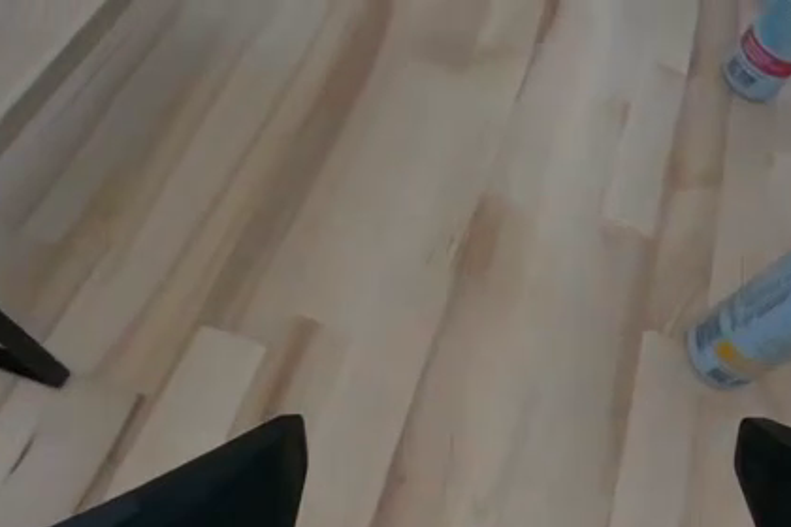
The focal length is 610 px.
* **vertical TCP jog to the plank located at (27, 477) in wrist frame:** down by 11.6 cm
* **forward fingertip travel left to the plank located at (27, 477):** 17.3 cm
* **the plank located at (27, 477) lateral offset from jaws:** left by 24.6 cm
